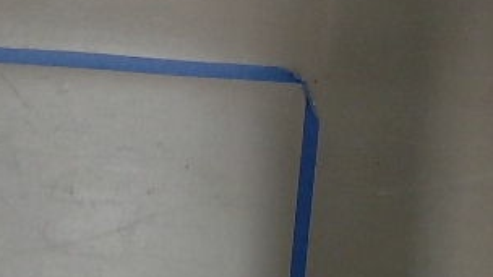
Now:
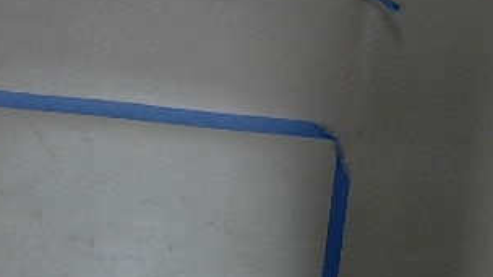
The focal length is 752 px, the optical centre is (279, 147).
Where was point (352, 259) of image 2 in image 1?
[323, 197]
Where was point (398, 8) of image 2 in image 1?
out of view
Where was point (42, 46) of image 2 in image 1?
out of view
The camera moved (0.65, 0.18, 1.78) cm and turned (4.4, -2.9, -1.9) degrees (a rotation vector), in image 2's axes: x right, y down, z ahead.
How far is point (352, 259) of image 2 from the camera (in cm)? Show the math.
Match in image 1: (323, 197)
Lens distortion: small
Corrected for the turn = (323, 197) rotated by (-4.4, 2.9, 1.9) degrees = (359, 258)
Shift in x = 359 - 352 = 7 px, too small to triangulate
Depth ≈ 47.1 cm
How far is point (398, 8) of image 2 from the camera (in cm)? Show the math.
Match in image 1: out of view, so can't triangulate
Depth ≈ 44.5 cm
